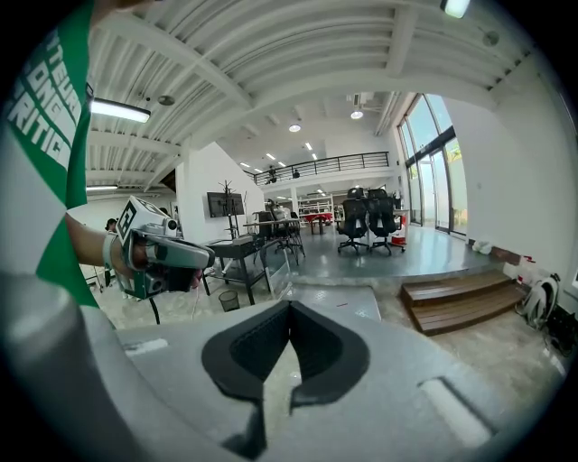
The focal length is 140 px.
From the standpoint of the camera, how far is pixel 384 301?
1.366 m

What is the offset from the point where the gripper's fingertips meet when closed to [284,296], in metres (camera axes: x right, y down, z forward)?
(-0.081, 0.663, 1.438)

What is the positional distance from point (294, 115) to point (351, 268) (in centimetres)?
702.8

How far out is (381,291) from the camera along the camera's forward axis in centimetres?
143.9

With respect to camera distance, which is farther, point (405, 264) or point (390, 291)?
point (405, 264)

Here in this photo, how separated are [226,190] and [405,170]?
6.506m

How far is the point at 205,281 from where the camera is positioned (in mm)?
1865

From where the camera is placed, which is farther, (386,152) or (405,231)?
(386,152)

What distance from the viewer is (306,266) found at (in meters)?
2.080

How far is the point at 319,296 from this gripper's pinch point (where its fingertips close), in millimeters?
1535

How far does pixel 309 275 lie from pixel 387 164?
700.1 centimetres

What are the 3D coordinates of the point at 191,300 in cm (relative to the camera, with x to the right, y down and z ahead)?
(-157.0, 100.5, 171.7)

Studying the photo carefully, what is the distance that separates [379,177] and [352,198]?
5.156m

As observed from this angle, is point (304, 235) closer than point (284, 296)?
No

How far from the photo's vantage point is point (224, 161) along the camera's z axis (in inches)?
144.06

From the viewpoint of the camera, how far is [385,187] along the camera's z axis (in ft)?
21.069

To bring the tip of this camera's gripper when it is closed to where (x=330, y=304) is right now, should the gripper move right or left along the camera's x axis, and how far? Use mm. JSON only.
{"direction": "right", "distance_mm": 405}

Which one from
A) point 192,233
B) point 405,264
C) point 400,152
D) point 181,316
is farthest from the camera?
point 400,152

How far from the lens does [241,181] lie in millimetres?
4404

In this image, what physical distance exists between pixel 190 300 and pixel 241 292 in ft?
2.785

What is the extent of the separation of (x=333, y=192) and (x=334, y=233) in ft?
12.208

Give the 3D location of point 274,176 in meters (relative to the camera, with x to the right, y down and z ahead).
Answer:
(-1.030, -3.377, 7.305)

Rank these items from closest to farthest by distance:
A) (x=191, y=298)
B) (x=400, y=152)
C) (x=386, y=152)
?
(x=191, y=298)
(x=400, y=152)
(x=386, y=152)

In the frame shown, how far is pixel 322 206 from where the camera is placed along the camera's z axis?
22.936 feet

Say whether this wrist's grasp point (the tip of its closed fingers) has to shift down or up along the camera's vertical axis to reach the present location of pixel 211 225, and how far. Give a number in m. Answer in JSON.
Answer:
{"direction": "up", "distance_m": 0.342}

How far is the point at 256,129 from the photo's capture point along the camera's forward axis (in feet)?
19.248

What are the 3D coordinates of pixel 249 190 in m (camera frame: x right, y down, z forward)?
(-1.585, -1.688, 4.816)
